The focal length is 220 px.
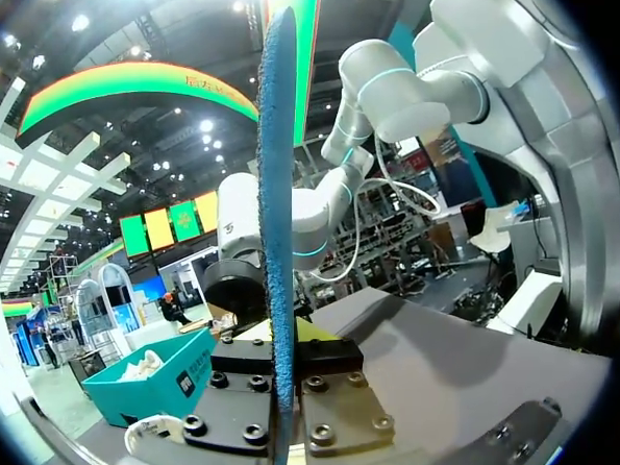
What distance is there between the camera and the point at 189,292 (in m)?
5.849

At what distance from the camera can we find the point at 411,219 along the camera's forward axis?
263.3cm

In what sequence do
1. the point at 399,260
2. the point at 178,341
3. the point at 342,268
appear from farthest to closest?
the point at 399,260, the point at 342,268, the point at 178,341

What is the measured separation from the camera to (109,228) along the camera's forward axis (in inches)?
215.25

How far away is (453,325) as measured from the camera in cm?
35.3

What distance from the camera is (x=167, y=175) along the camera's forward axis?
5.764 meters

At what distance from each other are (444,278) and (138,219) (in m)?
8.145

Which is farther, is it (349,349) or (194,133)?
(194,133)

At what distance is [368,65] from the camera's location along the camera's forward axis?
266mm

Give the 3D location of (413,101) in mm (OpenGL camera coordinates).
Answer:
(157, 195, -262)

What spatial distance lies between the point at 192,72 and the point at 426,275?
541.4 centimetres

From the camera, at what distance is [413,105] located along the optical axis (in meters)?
0.264

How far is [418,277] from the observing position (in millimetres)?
2555

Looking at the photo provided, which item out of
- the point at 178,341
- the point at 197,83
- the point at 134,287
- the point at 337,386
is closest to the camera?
the point at 337,386

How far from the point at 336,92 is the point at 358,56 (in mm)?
6743

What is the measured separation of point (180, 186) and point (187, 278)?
10.237ft

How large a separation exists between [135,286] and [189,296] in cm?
180.5

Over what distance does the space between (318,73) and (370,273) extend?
5.256 metres

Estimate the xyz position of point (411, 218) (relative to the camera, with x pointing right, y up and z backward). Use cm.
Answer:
(130.2, 18.5, -263.1)

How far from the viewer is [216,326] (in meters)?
2.538

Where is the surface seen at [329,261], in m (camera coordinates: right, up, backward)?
(0.212, -0.304, -2.338)

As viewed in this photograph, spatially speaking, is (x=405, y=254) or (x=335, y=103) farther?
(x=335, y=103)

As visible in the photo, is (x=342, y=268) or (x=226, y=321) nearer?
(x=342, y=268)
